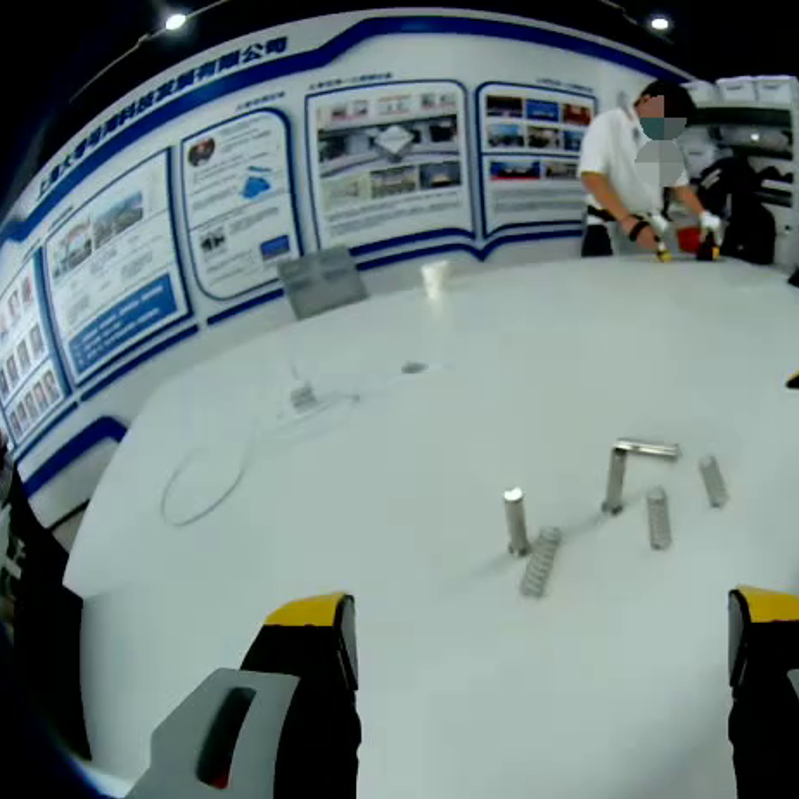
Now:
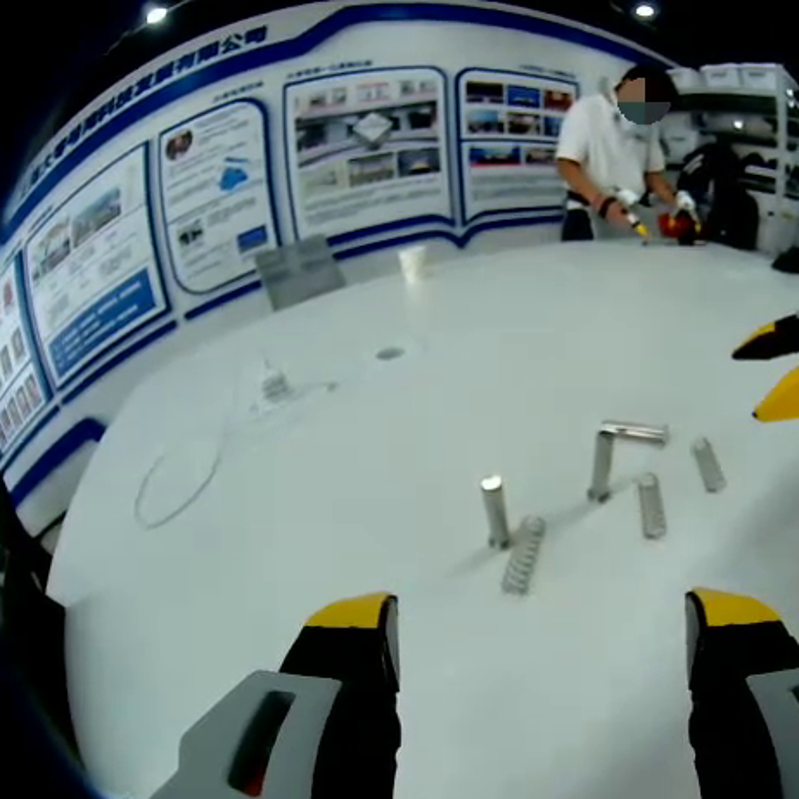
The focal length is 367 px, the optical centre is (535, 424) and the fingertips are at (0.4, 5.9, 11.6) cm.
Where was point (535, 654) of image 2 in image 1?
[548, 653]
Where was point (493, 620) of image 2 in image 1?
[511, 622]
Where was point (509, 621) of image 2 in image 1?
[525, 624]
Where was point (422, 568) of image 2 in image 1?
[441, 571]
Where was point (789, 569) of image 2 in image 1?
[785, 580]
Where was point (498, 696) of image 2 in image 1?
[512, 692]
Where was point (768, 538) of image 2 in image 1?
[764, 549]
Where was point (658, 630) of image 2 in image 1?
[665, 635]
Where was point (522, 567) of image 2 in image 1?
[539, 573]
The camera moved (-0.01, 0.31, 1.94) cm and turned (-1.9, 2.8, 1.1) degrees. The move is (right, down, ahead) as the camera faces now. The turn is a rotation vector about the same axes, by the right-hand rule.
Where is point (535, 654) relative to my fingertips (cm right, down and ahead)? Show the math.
Match in image 1: (548, 653)
Lens distortion: too large to triangulate
Depth by eye ≈ 17.3 cm
Right of the camera ≈ 0.0 cm
Down from the camera ≈ 12.7 cm
From the fingertips = (right, down, depth) − fingertips = (0.0, 12.7, 17.3) − (0.4, 5.9, 11.6) = (-0.4, 6.8, 5.7) cm
Between the fingers? no
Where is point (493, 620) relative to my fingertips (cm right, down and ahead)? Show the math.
Match in image 1: (511, 622)
Lens distortion: too large to triangulate
Depth by eye ≈ 19.1 cm
Right of the camera ≈ -2.4 cm
Down from the camera ≈ 11.4 cm
From the fingertips = (right, down, depth) − fingertips = (-2.4, 11.4, 19.1) − (0.4, 5.9, 11.6) = (-2.8, 5.5, 7.5) cm
Between the fingers? no
